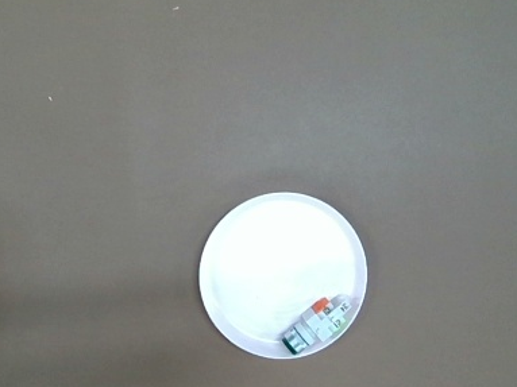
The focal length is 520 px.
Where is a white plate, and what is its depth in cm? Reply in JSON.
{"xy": [282, 252], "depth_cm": 58.4}
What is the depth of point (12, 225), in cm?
58.3
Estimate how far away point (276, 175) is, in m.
0.578
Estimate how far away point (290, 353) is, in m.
0.583
